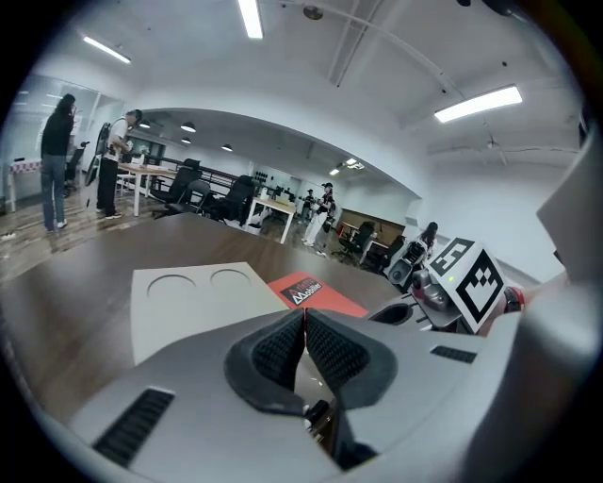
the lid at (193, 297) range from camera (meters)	0.18
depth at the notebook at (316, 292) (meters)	0.35
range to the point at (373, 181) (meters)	4.80
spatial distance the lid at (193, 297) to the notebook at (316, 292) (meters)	0.27
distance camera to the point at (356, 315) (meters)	0.31
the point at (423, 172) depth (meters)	2.38
